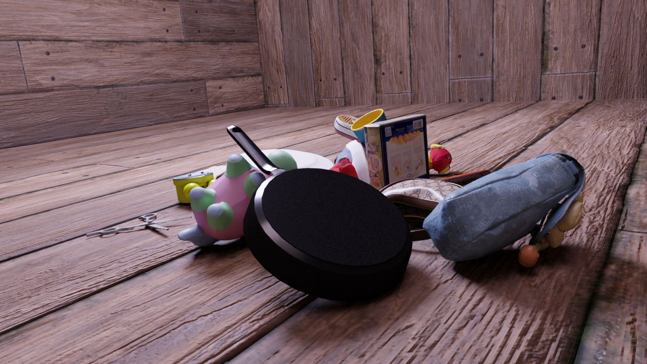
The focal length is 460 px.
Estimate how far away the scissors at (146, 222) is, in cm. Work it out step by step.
Opposite edges: (86, 236), (191, 216)
Actual size across the view ≈ 18.6 cm
Size in pixels = √((191 - 86)² + (236 - 216)²) = 107 px
Distance from the camera = focal length · actual size / size in pixels = 460 · 18.6 / 107 = 80.0 cm
